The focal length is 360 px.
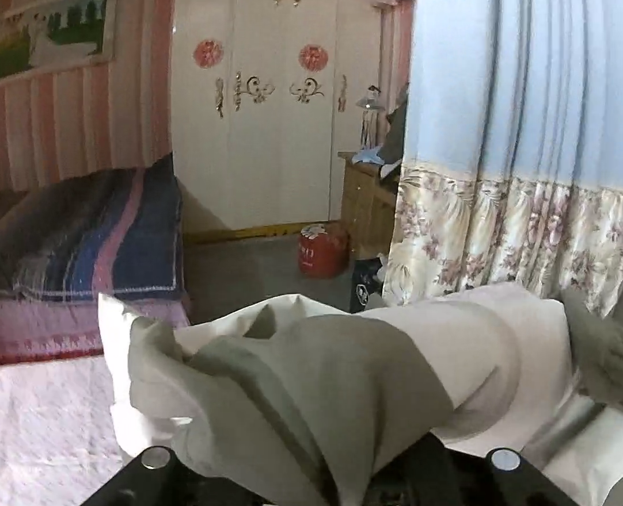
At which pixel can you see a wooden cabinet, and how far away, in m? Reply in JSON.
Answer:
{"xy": [369, 202], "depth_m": 2.000}

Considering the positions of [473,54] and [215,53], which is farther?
[215,53]

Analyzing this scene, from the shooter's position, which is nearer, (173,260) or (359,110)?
(173,260)

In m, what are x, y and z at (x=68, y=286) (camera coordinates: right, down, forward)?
(-0.889, 0.110, 1.076)

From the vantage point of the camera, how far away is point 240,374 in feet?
0.255

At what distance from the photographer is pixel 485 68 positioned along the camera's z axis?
47.5 centimetres

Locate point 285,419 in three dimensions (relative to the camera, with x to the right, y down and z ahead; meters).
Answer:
(-0.006, 0.036, 0.071)

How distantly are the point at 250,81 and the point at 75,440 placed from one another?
2.469m

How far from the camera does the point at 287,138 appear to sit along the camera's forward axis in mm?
2573

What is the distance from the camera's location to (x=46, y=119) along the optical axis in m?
2.281

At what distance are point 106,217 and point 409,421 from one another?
1.876m

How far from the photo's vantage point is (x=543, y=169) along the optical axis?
0.620m

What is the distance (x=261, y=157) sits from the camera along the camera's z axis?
2.570 meters

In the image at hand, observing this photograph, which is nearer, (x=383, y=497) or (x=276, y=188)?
(x=383, y=497)

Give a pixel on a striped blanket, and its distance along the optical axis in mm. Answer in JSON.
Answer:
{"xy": [87, 248], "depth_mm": 1255}

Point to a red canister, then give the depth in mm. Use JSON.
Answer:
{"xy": [323, 251], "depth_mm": 2174}

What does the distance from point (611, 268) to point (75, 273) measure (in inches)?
67.90

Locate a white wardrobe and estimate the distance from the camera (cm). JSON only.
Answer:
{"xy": [265, 104], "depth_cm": 242.3}

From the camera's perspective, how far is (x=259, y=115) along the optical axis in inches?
96.00

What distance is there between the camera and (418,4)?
1.659ft

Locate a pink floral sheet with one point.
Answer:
(41, 455)

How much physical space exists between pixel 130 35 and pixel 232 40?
3.337 feet
